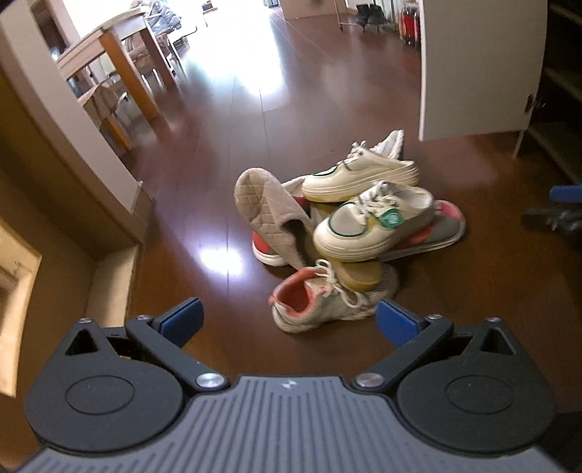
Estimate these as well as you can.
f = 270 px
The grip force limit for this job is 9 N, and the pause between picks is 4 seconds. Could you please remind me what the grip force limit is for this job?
The grip force limit is 9 N.
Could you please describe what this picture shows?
A pile of mostly pale shoes lies on a shiny dark wooden floor, with a black gripper in the foreground and some furniture around the edges.
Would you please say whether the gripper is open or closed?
It is open.
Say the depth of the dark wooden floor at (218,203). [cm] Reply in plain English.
I'd estimate 78 cm.
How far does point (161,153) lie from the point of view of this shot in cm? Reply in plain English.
107 cm, roughly.
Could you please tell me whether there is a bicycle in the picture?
No, there is no bicycle in view.
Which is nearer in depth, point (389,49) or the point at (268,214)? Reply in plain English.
the point at (268,214)
